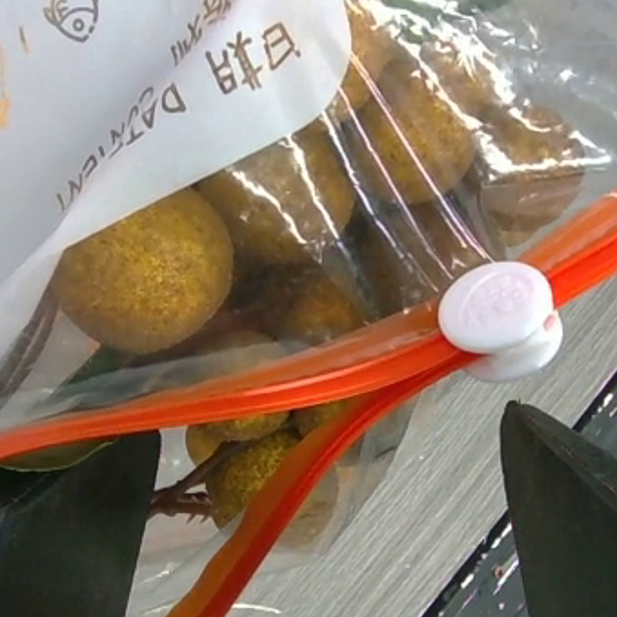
If the camera turned away from the white slider by mistake, from which edge of the view would the white slider leave, right or left? -> right
Tap the white slider on its side farthest from the yellow fruit at pixel (121, 290). Does it scoot left or right as the camera sees it? -> left
